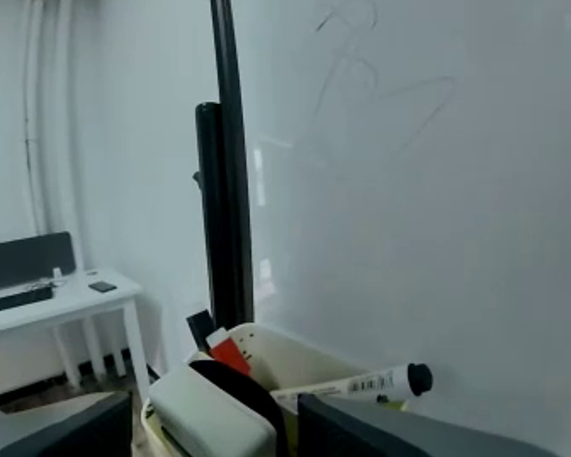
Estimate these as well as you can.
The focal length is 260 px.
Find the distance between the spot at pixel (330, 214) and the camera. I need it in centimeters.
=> 13.9
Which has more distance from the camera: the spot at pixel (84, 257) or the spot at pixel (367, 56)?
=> spot at pixel (84, 257)
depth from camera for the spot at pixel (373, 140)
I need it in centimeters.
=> 12.2
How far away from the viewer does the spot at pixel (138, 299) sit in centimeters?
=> 119.0
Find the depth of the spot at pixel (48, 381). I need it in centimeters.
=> 97.3
